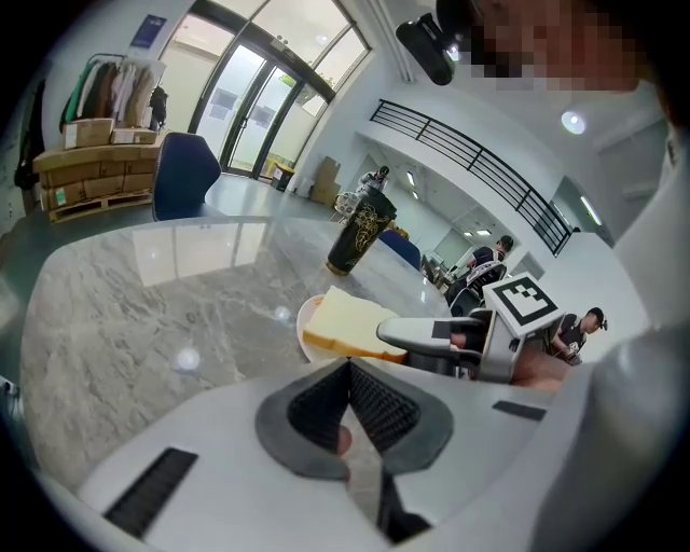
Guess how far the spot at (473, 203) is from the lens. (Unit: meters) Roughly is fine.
I'd say 3.14 m.

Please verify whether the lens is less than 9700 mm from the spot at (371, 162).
Yep.

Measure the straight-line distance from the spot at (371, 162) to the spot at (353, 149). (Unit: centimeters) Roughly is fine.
I'd say 104 cm.

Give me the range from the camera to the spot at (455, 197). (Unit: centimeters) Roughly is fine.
Roughly 366 cm.

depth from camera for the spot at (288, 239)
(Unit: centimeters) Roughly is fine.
Around 37 cm.

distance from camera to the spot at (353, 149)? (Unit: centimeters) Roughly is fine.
Roughly 402 cm.

